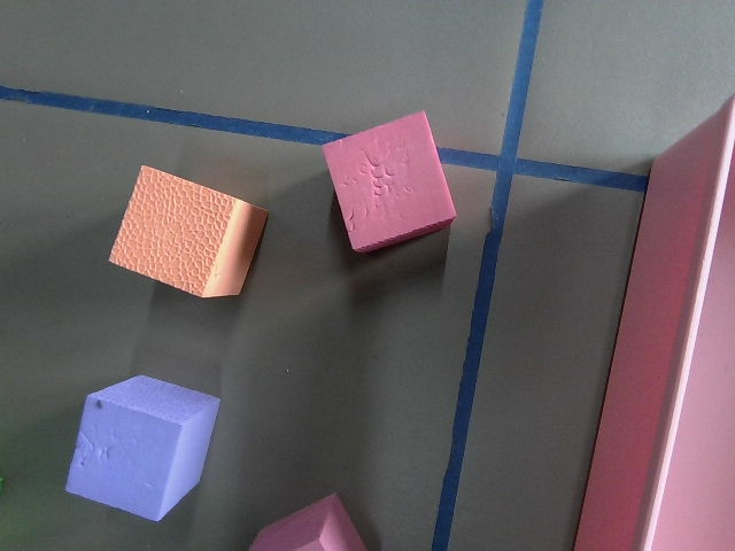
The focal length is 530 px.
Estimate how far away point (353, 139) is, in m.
0.292
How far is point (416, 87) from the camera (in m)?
0.346
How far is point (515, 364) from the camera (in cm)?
34.0
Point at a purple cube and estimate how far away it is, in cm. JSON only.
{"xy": [146, 427], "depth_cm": 30.5}
